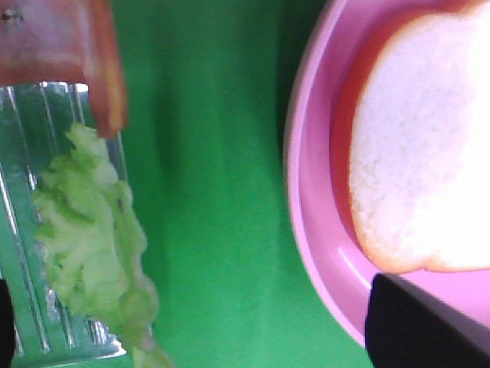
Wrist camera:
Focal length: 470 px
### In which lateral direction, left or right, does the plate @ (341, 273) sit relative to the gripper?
Confirmed: right.

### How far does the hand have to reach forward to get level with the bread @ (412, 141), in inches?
2.0 inches ahead.

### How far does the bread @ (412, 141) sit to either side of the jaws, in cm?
About 7.6 centimetres right.

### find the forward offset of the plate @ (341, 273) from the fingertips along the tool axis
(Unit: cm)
Still 5.8 centimetres.

